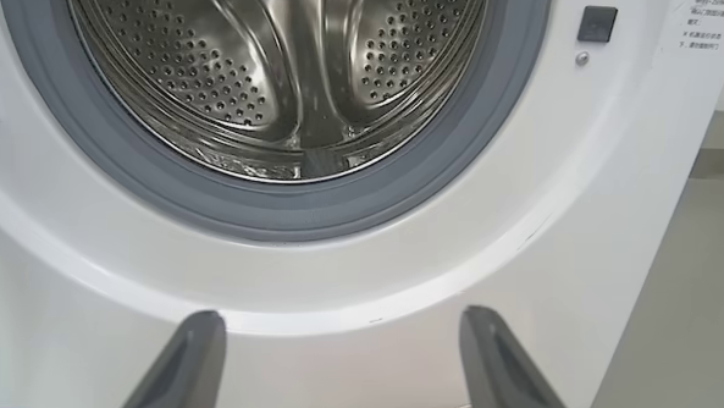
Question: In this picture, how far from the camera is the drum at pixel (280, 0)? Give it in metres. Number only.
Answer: 0.770

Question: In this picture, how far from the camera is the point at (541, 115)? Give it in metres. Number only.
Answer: 0.458

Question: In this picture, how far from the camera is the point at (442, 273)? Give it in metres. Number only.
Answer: 0.510

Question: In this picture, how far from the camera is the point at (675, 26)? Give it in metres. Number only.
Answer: 0.416

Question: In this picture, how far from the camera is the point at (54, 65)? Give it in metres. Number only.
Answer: 0.404

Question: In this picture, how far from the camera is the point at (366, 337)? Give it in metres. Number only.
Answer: 0.515

